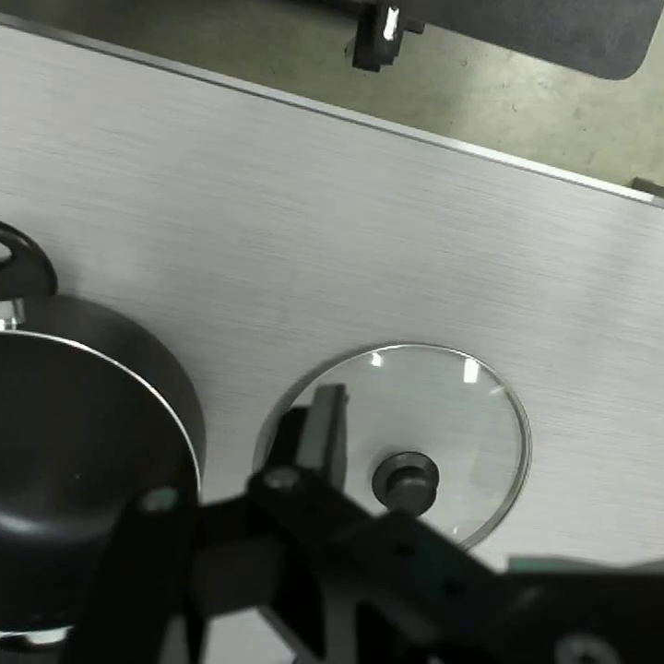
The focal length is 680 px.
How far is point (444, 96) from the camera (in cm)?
141.1
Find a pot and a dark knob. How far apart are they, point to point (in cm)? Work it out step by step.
Pot: pixel (20, 416), depth ≈ 54.4 cm
Dark knob: pixel (406, 478), depth ≈ 58.4 cm
Difference in the image plane ≈ 31.5 cm
Depth difference = 58.4 - 54.4 = 4.0 cm
Straight-line distance = √(difference in the image plane² + depth difference²) = √(31.5² + 4.0²) = 31.8 cm
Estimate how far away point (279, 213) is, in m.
0.524
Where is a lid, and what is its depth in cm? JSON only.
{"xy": [439, 436], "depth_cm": 62.6}
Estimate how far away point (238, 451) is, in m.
0.597
